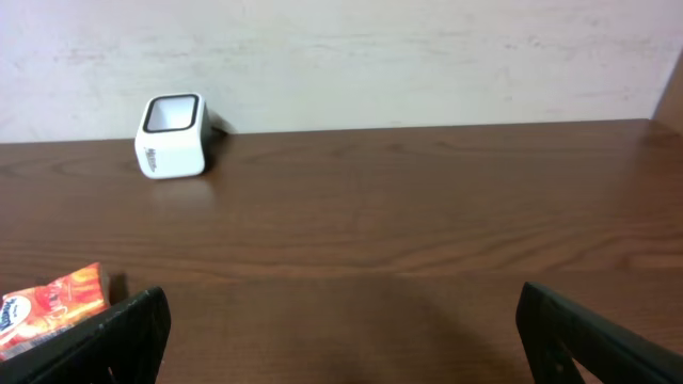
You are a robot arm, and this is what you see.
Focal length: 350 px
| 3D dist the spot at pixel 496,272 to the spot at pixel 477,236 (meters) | 0.051 |
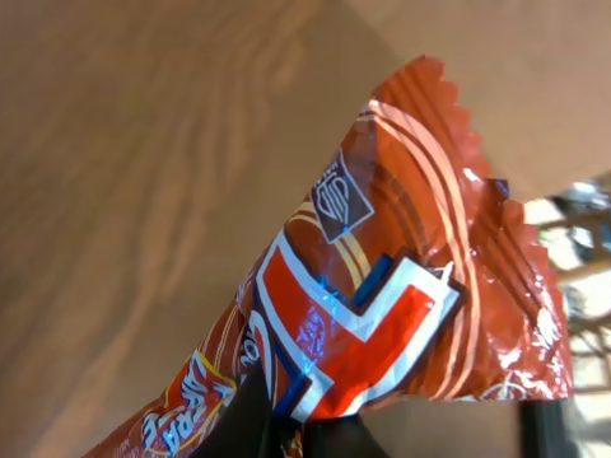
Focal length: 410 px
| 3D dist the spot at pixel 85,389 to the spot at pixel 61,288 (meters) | 0.051 |
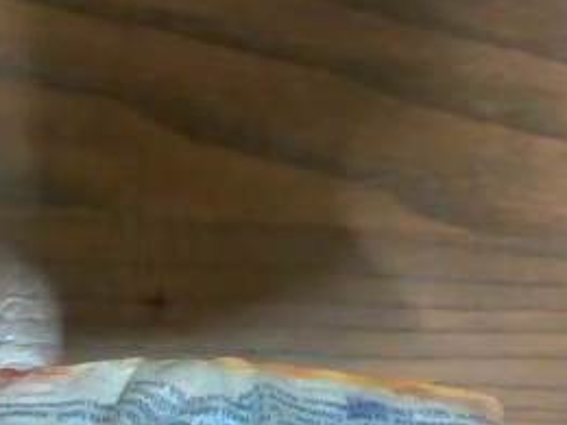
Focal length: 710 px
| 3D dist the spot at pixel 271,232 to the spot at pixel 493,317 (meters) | 0.050 |
